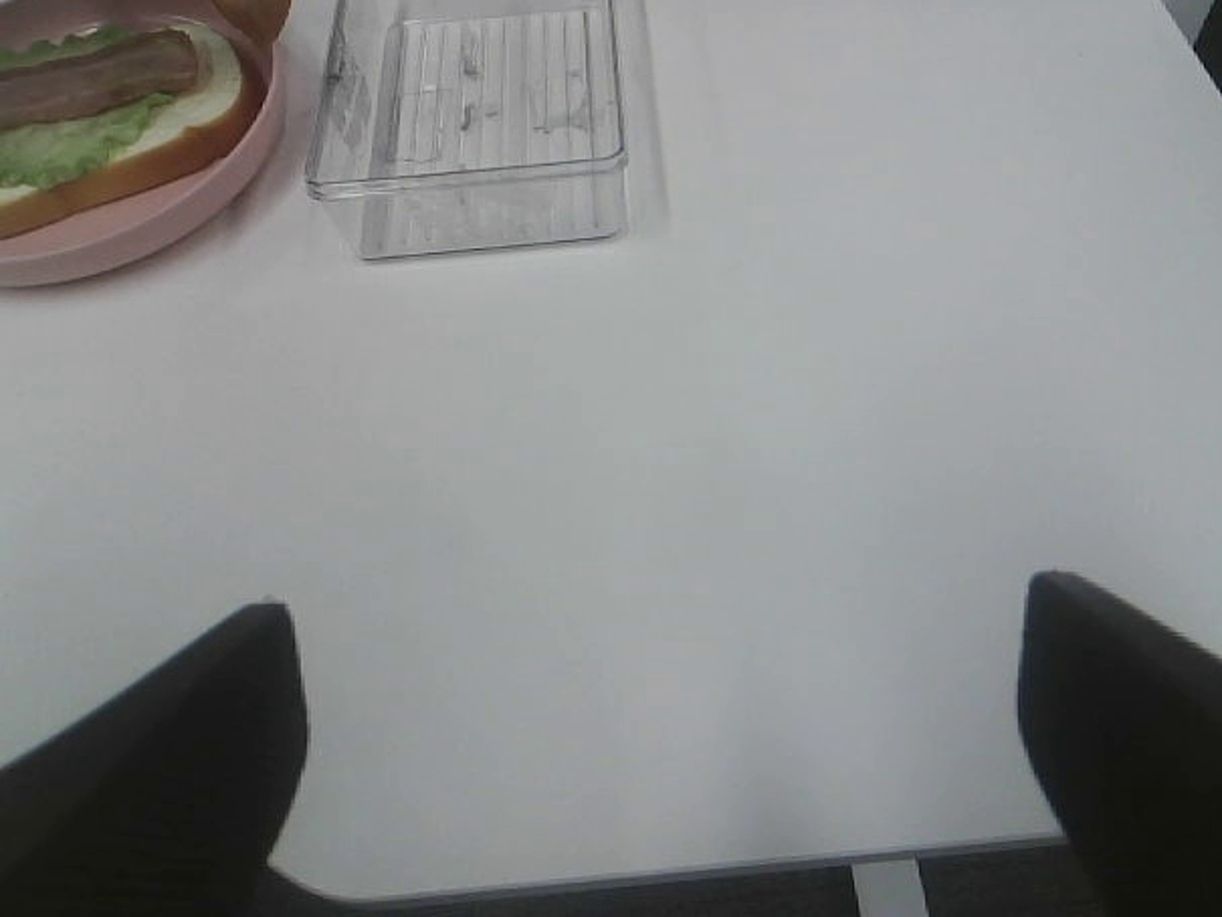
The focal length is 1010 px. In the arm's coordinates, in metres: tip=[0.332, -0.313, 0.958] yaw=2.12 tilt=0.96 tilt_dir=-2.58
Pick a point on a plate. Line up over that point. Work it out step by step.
Plate: pixel (102, 239)
Going straight down, the gripper lands: below the image
Error right in the image ≈ -0.224 m
Error up in the image ≈ 0.256 m
Image right, in the arm's axes = (cos(yaw), sin(yaw)) = (cos(2.12), sin(2.12)) = (-0.522, 0.853)
Image up, in the arm's axes = (-sin(yaw), cos(yaw)) = (-0.853, -0.522)
Move = error right * image right + error up * image up = -0.224 * (-0.522, 0.853) + 0.256 * (-0.853, -0.522) = (-0.101, -0.325) m
Target = tip + move = (0.332, -0.313) + (-0.101, -0.325) = (0.231, -0.638) m
Distance to move = sqrt((-0.101)^2 + (-0.325)^2) = 0.340 m
Already lined up (within 0.02 m)? 0.340 >= 0.02, so no
